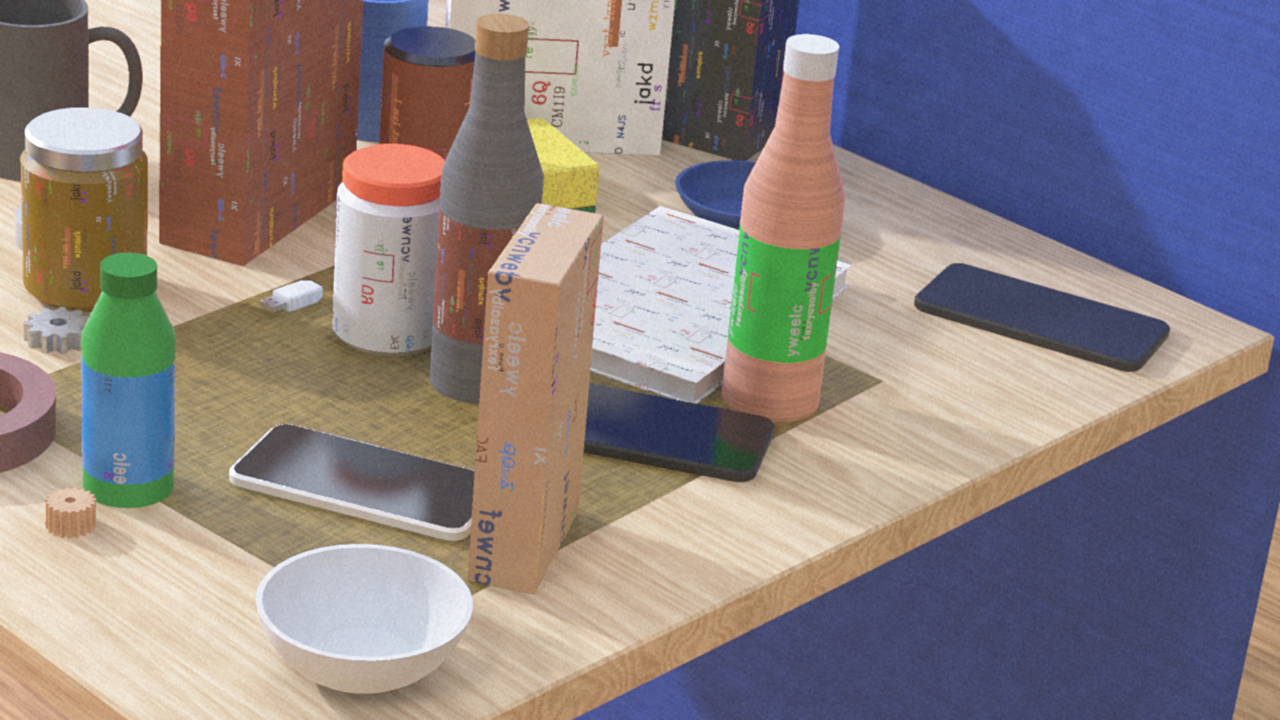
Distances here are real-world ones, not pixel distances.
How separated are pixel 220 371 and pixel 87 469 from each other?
0.17 meters

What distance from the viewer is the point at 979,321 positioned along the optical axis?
1813 millimetres

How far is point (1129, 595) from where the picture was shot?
6.635 ft

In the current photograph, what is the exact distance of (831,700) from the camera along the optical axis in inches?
89.60

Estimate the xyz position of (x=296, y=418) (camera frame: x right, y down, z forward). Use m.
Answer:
(-0.201, 0.034, 1.631)

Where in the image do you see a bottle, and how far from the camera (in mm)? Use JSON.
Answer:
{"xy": [128, 388], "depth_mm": 1490}

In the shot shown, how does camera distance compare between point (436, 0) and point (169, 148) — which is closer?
point (169, 148)

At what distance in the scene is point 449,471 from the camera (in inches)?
61.96

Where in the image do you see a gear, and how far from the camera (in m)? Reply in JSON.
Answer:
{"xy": [70, 513], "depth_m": 1.485}

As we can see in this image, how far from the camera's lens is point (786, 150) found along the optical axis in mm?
1613

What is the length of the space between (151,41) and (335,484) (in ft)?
2.31

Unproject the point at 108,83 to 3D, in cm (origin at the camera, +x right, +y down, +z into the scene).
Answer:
(-39.4, -20.5, 206.3)

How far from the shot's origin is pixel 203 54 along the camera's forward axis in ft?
5.75

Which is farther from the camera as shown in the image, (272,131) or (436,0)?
(436,0)

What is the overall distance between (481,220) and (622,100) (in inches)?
16.42

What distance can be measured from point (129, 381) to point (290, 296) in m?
0.27

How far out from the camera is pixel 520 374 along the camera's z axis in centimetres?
142.4

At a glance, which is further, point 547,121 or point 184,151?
point 547,121

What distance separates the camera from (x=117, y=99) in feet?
6.68
